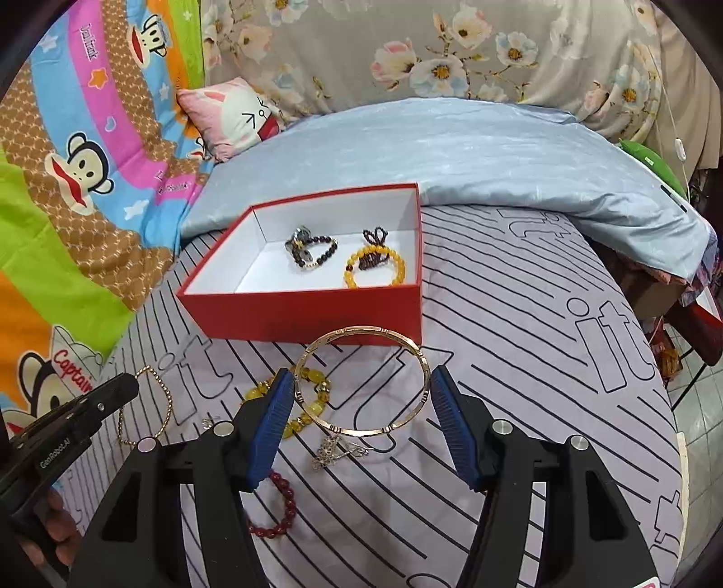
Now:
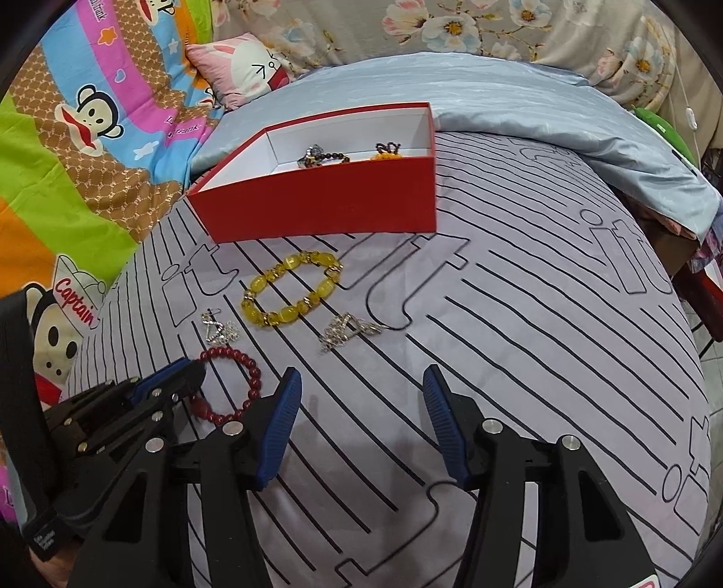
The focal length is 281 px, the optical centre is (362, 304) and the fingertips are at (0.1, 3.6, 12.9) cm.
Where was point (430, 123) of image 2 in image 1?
[418, 204]
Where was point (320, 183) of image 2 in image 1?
[307, 303]
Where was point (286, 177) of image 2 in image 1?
[273, 295]
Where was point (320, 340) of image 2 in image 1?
[314, 460]
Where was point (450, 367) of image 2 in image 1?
[430, 486]
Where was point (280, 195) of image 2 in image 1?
[268, 309]
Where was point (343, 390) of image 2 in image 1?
[335, 503]
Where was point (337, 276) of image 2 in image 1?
[326, 396]
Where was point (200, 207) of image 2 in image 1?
[190, 307]
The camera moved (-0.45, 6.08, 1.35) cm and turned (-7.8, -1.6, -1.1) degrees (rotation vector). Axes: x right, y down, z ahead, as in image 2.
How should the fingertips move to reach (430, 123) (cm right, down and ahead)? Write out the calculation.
Same point in image 1: (418, 204)
Lens distortion: too large to triangulate
Estimated depth ≈ 21.4 cm
Right of the camera ≈ 6.2 cm
Down from the camera ≈ -16.6 cm
From the fingertips = (right, down, depth) − fingertips = (6.2, -16.6, 21.4) − (0.1, 3.6, 12.9) = (6.1, -20.2, 8.5) cm
Between the fingers? no
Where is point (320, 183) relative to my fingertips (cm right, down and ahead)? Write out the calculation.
Same point in image 1: (307, 303)
Lens distortion: too large to triangulate
Estimated depth ≈ 19.1 cm
Right of the camera ≈ -3.1 cm
Down from the camera ≈ -8.8 cm
From the fingertips = (right, down, depth) − fingertips = (-3.1, -8.8, 19.1) − (0.1, 3.6, 12.9) = (-3.2, -12.4, 6.2) cm
Between the fingers? no
